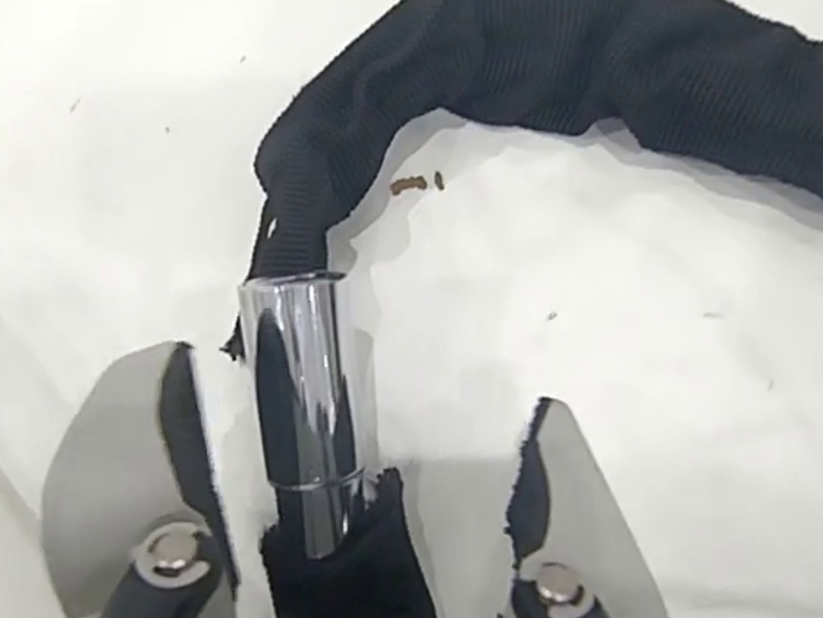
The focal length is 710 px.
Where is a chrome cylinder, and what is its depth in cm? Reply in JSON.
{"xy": [311, 410], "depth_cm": 11.8}
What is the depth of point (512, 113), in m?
0.147
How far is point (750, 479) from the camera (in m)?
0.134
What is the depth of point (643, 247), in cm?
14.5
